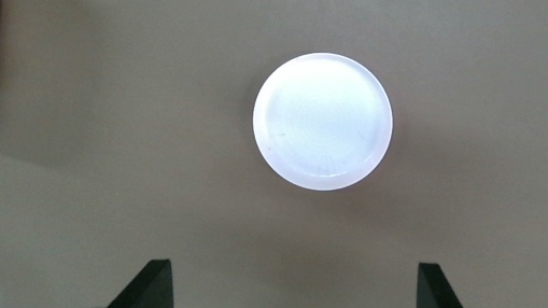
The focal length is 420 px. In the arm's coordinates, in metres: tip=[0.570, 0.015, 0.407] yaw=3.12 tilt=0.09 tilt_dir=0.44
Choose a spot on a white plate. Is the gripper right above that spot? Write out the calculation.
White plate: pixel (322, 120)
Where the gripper would land: (339, 119)
Offset right in the image: about -0.024 m
Offset up in the image: about -0.002 m
Image right, in the arm's axes = (cos(yaw), sin(yaw)) = (cos(3.12), sin(3.12)) = (-1.000, 0.022)
Image up, in the arm's axes = (-sin(yaw), cos(yaw)) = (-0.022, -1.000)
Move = offset right * image right + offset up * image up = -0.024 * (-1.000, 0.022) + (-0.002) * (-0.022, -1.000) = (0.024, 0.001) m
New position = tip + move = (0.570, 0.015) + (0.024, 0.001) = (0.594, 0.016) m
Length of the move = sqrt(0.024^2 + 0.001^2) = 0.024 m
Lined up (within 0.02 m)? 0.024 >= 0.02, so no
